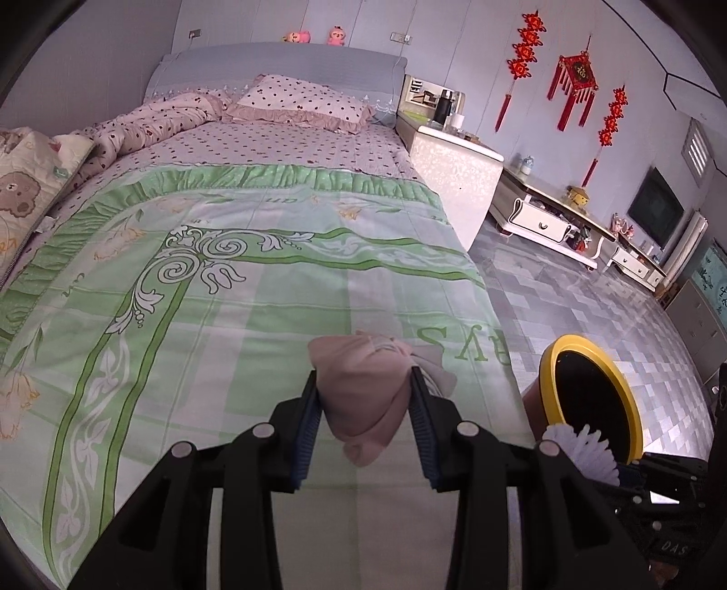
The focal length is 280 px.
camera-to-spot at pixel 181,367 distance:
24.5 centimeters
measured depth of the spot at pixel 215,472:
6.0 centimeters
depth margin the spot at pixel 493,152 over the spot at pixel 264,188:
49.0 centimeters
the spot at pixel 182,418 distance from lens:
20.8 centimeters
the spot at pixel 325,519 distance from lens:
17.7 centimeters
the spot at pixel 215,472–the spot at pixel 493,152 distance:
143.9 centimeters
